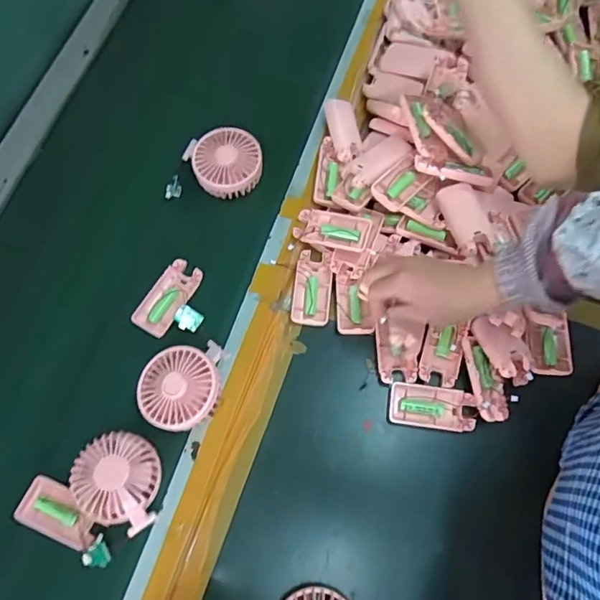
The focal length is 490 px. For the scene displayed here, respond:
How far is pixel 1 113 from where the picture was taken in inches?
48.89

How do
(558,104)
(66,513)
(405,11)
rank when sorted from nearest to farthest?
1. (558,104)
2. (66,513)
3. (405,11)

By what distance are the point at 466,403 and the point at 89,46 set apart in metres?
0.743

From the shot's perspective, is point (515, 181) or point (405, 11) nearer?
point (515, 181)

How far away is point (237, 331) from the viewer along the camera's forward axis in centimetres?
59.3

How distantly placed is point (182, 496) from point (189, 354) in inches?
5.91

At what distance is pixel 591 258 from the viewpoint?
1.234 feet

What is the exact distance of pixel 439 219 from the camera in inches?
23.97

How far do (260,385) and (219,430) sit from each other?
0.070m

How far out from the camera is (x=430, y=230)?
2.009 ft

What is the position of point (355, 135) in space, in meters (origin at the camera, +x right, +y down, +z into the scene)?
(0.075, -0.222, 0.664)

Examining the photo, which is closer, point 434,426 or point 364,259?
point 434,426

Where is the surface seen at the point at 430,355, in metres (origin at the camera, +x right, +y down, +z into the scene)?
(0.156, 0.066, 0.588)

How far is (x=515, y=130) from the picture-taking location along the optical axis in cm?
48.9

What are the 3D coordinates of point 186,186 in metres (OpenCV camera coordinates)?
(-0.154, -0.154, 0.668)

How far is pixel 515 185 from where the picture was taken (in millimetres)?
644

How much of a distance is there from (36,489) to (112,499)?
10.2cm

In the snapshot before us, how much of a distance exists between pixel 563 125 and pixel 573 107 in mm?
18

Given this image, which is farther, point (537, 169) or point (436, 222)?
point (436, 222)

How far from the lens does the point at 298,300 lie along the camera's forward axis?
619 millimetres

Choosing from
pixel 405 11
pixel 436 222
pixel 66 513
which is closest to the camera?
pixel 66 513

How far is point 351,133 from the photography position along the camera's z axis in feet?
2.168

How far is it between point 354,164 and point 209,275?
0.772ft
